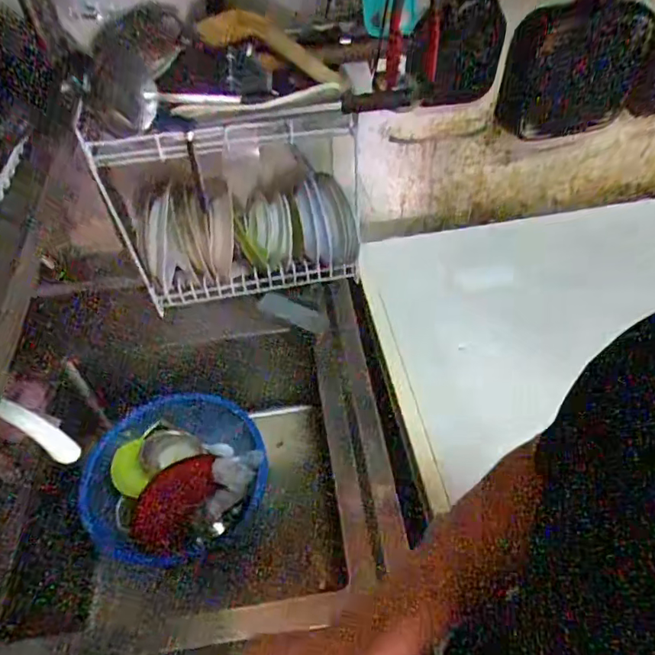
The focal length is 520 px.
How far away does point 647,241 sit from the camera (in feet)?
4.576

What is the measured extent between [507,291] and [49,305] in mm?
1078

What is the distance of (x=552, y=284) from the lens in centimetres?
139.8

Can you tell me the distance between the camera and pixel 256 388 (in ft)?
4.152

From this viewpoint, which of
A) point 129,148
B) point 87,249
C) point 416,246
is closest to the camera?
point 129,148

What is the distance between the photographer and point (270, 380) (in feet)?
4.155

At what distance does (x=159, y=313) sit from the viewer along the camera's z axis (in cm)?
111.4

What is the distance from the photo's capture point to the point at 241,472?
3.653ft

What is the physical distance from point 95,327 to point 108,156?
40.6cm

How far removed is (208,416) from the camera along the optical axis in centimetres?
126.5

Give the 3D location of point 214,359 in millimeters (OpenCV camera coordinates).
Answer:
(-264, 74, 1215)

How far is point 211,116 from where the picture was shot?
0.812 metres

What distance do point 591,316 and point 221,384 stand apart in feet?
3.466

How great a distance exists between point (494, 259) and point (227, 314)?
673 millimetres

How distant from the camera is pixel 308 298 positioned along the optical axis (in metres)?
1.178

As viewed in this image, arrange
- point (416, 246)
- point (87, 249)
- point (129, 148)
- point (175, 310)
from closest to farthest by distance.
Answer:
1. point (129, 148)
2. point (87, 249)
3. point (175, 310)
4. point (416, 246)

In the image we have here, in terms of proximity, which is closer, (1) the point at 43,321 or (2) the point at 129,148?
(2) the point at 129,148

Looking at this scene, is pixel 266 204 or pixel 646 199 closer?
pixel 266 204

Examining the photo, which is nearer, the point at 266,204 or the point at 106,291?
the point at 106,291

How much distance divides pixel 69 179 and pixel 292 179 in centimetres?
48.1

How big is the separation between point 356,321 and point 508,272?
42.4cm

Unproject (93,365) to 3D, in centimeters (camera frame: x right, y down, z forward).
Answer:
(-51.4, 8.3, 114.0)

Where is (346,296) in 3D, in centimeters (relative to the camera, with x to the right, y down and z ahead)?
(4.3, -7.1, 118.7)
